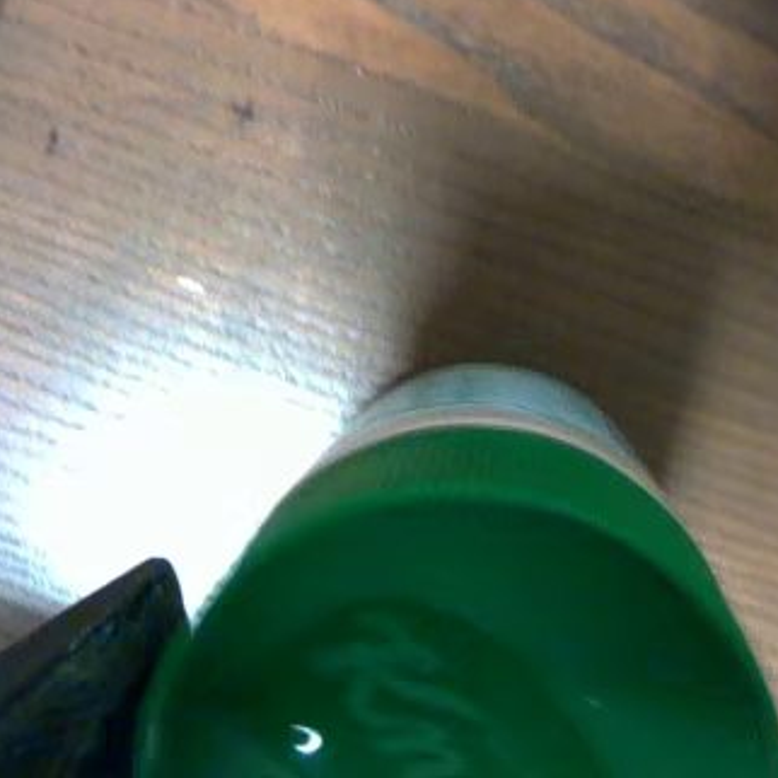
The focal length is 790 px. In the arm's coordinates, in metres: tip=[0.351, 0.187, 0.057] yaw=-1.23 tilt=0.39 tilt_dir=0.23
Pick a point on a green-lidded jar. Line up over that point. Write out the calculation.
Green-lidded jar: pixel (469, 622)
Spot straight below the gripper: (472, 496)
Gap right in the picture ≈ -0.001 m
Gap up in the picture ≈ 0.008 m (as if seen from straight overhead; perspective puts the point's pixel below the landing spot)
Picture right, in the arm's axes = (cos(yaw), sin(yaw)) = (cos(-1.23), sin(-1.23)) = (0.334, -0.942)
Picture up, in the arm's axes = (-sin(yaw), cos(yaw)) = (0.942, 0.334)
Move = gap right * picture right + gap up * picture up = -0.001 * (0.334, -0.942) + 0.008 * (0.942, 0.334) = (0.007, 0.004) m
Target = tip + move = (0.351, 0.187) + (0.007, 0.004) = (0.358, 0.191) m
Distance to move = sqrt(0.007^2 + 0.004^2) = 0.008 m
Already lined up (within 0.02 m)? 0.008 < 0.02, so yes
